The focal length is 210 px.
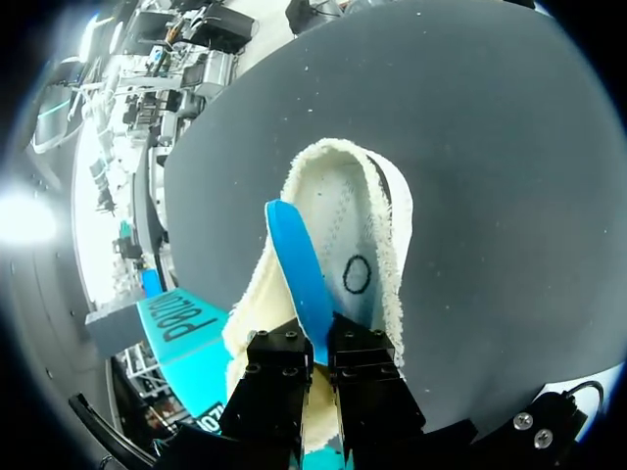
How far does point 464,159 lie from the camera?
101mm

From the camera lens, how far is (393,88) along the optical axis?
0.11 metres

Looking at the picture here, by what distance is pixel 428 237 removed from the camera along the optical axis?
0.414ft

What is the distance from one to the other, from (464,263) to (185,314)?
1.408ft

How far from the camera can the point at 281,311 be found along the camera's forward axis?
4.54 inches

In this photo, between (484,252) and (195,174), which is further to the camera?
(195,174)

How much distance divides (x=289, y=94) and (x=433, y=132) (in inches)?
5.58

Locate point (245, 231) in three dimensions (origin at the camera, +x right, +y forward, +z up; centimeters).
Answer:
(-9.1, 24.2, 1.1)

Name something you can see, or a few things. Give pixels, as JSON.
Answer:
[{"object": "sneaker", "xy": [368, 235]}, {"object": "blue insole", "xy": [297, 278]}]

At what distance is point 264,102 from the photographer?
7.40 inches

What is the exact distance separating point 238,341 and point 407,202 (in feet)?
0.44

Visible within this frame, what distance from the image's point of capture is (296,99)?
0.537ft

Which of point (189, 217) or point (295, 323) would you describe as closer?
point (295, 323)

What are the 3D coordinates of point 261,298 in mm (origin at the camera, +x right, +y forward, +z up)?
(-33, 111, -32)

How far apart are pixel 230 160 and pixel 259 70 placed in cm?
12.6

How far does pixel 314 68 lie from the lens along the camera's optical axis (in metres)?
0.14

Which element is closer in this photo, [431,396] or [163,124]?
[431,396]

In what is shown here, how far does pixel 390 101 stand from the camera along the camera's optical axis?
0.390 feet
